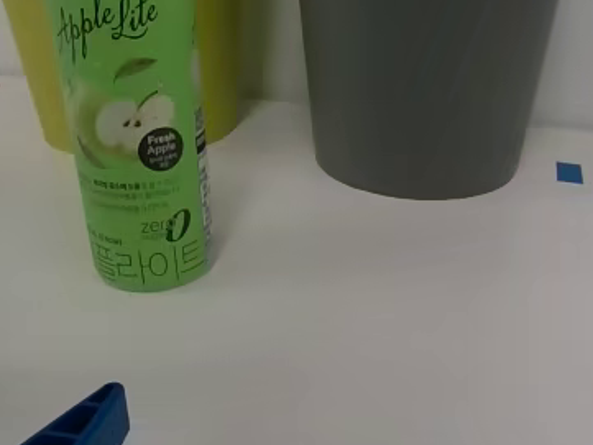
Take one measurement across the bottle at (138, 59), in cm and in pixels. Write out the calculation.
True size ≈ 5.9 cm
Edges: (59, 68), (196, 53)
Apparent size = √((196 − 59)² + (68 − 53)²) = 138 px
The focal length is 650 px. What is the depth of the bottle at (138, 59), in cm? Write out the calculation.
Depth = focal length × true size ÷ apparent size = 650 × 5.9 ÷ 138 = 27.8 cm
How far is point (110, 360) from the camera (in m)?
0.285
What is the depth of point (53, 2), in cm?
26.8
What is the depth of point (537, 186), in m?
0.466
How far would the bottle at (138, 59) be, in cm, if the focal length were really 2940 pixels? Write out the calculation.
Depth = focal length × true size ÷ apparent size = 2940 × 5.9 ÷ 138 = 125.7 cm
